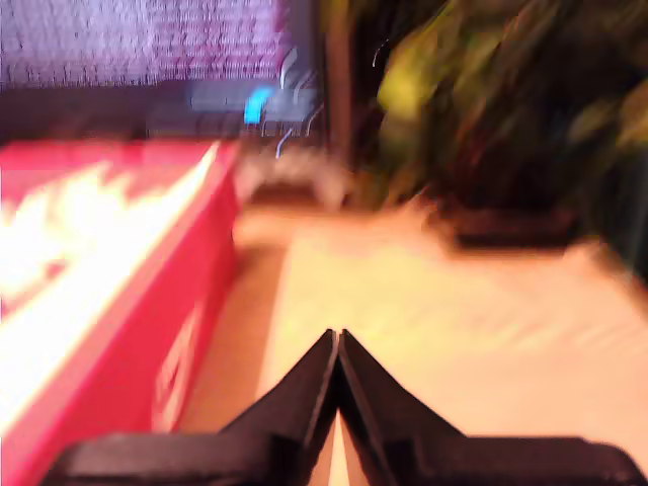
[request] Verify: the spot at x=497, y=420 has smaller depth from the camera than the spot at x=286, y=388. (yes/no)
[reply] No.
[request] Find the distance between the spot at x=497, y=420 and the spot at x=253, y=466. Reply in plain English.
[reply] About 26.7cm, straight-line.
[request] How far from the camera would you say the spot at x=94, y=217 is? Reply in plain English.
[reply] Somewhere near 30.5cm.
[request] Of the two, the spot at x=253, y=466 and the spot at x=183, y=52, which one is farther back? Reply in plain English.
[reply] The spot at x=183, y=52 is further.
